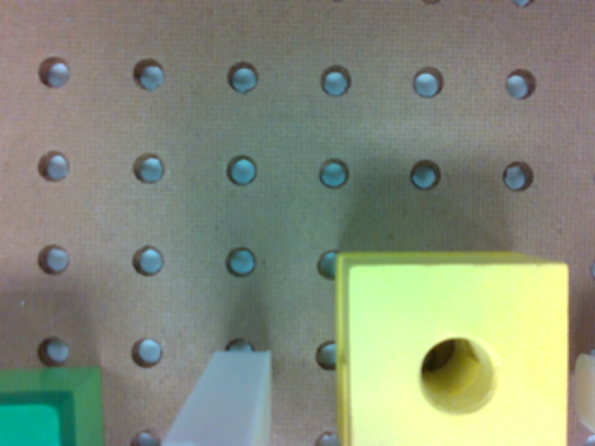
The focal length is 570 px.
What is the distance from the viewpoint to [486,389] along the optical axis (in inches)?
5.10

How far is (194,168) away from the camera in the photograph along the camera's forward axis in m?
0.15

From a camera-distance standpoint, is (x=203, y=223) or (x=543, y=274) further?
(x=203, y=223)

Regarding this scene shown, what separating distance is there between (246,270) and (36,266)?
0.184ft

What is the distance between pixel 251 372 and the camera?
5.09 inches

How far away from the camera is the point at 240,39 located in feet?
0.50

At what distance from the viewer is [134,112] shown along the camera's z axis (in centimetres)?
15.3

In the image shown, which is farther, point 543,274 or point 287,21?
point 287,21

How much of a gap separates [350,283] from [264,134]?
0.169 feet

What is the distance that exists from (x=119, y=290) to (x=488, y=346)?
3.72 inches

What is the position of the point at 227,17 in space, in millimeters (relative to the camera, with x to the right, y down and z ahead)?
(-19, -55, 153)

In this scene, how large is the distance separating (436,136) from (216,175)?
0.06 m

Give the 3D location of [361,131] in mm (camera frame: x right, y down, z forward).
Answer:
(17, -25, 155)

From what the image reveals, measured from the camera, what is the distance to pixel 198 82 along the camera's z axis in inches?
6.04

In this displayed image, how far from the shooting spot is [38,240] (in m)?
0.15

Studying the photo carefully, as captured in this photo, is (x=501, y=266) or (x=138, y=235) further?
(x=138, y=235)

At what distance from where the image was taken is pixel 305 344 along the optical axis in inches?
6.14

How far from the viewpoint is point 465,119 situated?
0.509 feet

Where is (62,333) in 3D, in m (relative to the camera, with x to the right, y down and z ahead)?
(-0.064, 0.030, 0.155)

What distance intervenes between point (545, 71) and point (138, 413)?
14.4 centimetres

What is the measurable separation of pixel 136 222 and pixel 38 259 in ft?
0.09
